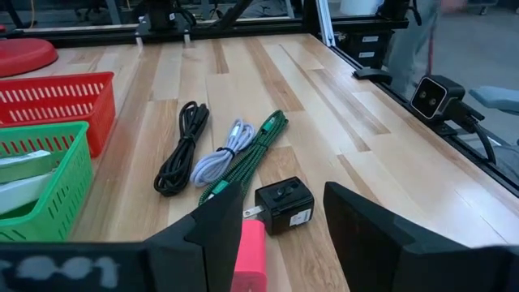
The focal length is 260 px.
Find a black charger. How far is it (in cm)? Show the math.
Location: (285, 206)
Edge pixels: (258, 215), (310, 193)
Apparent size = √((310 − 258)² + (215 − 193)²) = 56 px
Actual size ≈ 4.5 cm
Distance from the camera = focal length × actual size ÷ apparent size = 260 × 4.5 ÷ 56 = 20.9 cm
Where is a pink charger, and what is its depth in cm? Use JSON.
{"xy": [250, 255], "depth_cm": 16.7}
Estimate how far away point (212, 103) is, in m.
0.383
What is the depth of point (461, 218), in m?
0.229
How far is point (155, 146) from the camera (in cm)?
30.5
